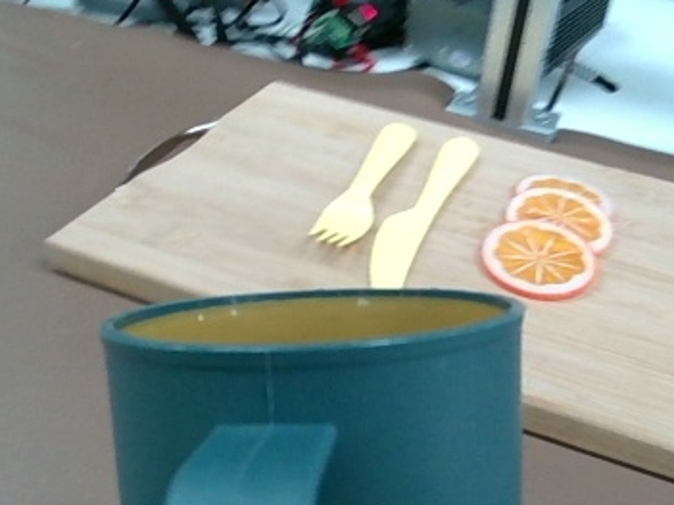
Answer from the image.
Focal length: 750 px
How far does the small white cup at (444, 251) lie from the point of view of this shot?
There isn't a small white cup in this view.
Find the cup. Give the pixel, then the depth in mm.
(331, 486), 103 mm
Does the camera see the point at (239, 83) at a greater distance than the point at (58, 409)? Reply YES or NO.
YES.
